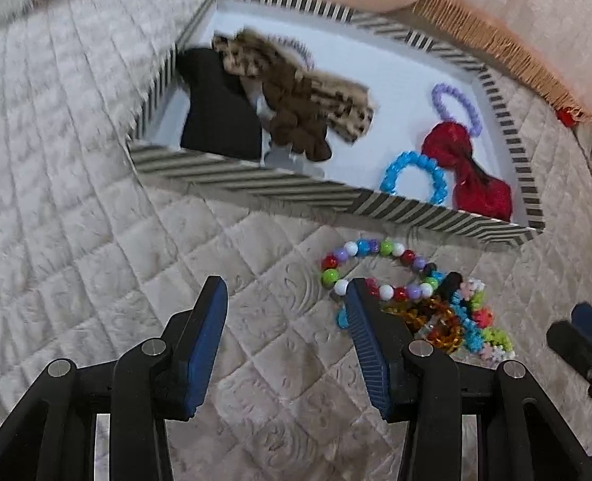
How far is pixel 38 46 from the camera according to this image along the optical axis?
0.724ft

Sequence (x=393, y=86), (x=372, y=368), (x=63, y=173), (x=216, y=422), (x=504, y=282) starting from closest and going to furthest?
(x=372, y=368) → (x=216, y=422) → (x=63, y=173) → (x=504, y=282) → (x=393, y=86)

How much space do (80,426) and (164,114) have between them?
0.216 metres

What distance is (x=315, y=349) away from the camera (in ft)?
0.598

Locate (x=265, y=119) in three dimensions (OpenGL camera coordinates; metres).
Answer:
(-0.022, 0.090, -0.232)

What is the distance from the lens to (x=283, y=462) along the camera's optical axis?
5.97 inches

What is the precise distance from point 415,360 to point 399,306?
0.405 ft

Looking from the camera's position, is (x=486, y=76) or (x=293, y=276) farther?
(x=486, y=76)

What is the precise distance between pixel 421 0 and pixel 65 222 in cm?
45.9

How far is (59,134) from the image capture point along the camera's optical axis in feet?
0.642

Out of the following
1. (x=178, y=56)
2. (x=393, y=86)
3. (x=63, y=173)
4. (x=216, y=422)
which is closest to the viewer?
(x=216, y=422)

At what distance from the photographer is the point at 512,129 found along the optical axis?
0.274m

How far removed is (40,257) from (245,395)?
15.0cm

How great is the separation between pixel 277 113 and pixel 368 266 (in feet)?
0.379

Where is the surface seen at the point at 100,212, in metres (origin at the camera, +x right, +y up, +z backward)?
(-0.125, 0.015, -0.182)

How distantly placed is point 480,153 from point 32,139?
1.344 ft

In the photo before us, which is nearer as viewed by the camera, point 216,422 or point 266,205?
point 216,422

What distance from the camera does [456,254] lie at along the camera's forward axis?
23.4 cm

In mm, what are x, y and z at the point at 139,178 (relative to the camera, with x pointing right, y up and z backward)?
(-105, 40, -199)

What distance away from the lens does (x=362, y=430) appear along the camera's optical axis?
0.168 metres

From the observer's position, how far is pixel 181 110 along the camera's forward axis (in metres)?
0.223

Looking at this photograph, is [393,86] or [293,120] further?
[393,86]

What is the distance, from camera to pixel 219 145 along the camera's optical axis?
0.195m
